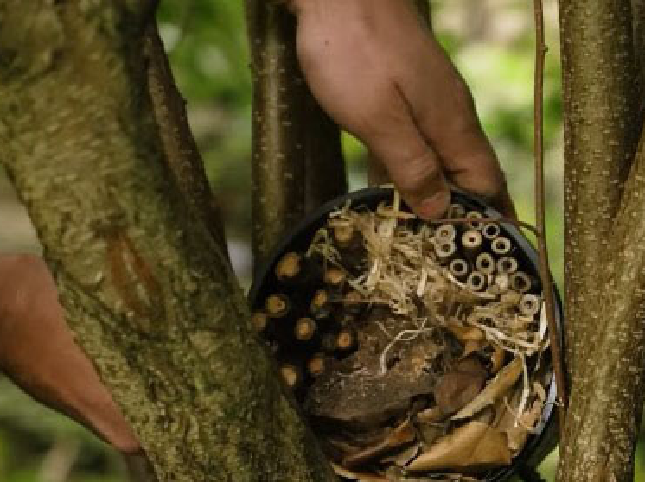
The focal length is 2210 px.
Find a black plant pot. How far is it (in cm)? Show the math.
Position in the image: (291, 349)
Edges: (312, 215), (533, 467)
Apparent size = √((533 − 312)² + (467 − 215)²) = 335 px
True size ≈ 18.4 cm
Distance from the camera = focal length × true size / apparent size = 2210 × 18.4 / 335 = 121.4 cm
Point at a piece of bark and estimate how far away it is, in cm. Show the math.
Position in the image: (372, 384)
Edges: (312, 415), (441, 346)
Apparent size = √((441 − 312)² + (415 − 346)²) = 146 px
True size ≈ 8.1 cm
Distance from the camera = focal length × true size / apparent size = 2210 × 8.1 / 146 = 122.6 cm
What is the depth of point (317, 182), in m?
1.311
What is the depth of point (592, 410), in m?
1.057
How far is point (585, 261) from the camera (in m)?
1.108
